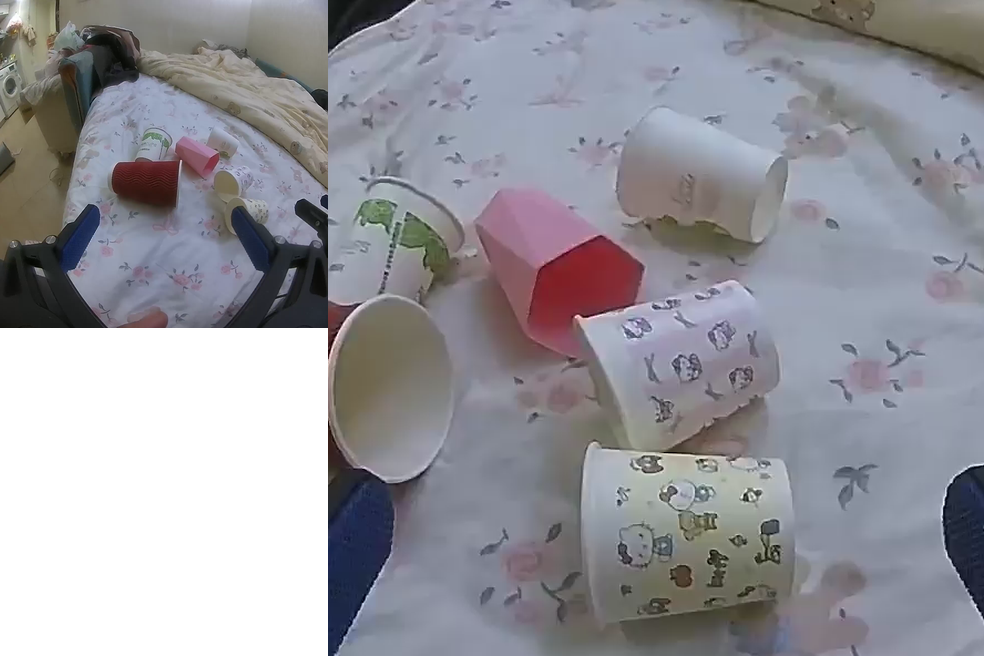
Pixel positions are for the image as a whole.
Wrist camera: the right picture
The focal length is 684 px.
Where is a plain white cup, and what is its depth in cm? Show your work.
Position in the image: (700, 177)
Endpoints: (619, 158), (785, 191)
Size in pixels = sqrt((785 - 619)**2 + (191 - 158)**2) = 169 px
Real size ~ 9.4 cm
Depth = focal length * real size / size in pixels = 684 * 9.4 / 169 = 38.0 cm
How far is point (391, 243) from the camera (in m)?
0.359
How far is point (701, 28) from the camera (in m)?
0.589
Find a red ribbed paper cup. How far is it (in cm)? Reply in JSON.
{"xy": [330, 392], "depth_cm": 25.7}
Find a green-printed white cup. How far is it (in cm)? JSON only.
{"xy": [401, 237], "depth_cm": 36.3}
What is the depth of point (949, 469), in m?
0.265
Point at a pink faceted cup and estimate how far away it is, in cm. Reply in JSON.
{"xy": [556, 271], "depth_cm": 32.0}
